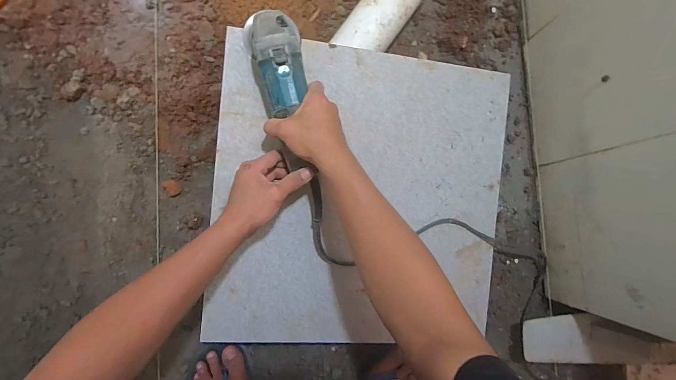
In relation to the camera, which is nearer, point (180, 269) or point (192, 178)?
point (180, 269)

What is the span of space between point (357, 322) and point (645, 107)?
20.06 inches

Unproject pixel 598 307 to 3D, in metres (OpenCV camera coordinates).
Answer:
(0.396, 0.178, 0.514)

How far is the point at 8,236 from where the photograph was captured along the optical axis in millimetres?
615

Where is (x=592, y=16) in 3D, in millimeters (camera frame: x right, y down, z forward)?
(378, -257, 501)

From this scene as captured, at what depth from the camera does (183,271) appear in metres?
0.382

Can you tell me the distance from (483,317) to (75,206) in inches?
30.62

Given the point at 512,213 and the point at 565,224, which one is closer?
the point at 565,224

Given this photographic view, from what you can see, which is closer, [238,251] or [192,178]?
[238,251]

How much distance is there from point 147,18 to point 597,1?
0.771 metres

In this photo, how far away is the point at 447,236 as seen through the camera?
0.602 meters

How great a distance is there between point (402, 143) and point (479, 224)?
207mm

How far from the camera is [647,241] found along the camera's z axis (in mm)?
431

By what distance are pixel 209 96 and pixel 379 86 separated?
319 millimetres

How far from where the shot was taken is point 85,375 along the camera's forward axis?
302 millimetres

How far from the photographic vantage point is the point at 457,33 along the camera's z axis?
0.681m

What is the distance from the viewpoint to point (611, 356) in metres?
0.556

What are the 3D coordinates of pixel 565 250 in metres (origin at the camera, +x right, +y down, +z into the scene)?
(0.387, 0.103, 0.575)

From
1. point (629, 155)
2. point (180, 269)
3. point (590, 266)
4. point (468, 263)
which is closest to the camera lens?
point (180, 269)

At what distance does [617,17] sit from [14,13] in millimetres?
1014

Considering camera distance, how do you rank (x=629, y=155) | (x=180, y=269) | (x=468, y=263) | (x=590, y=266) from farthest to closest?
1. (x=468, y=263)
2. (x=590, y=266)
3. (x=629, y=155)
4. (x=180, y=269)

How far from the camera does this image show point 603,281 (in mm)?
502

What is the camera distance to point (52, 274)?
2.013ft
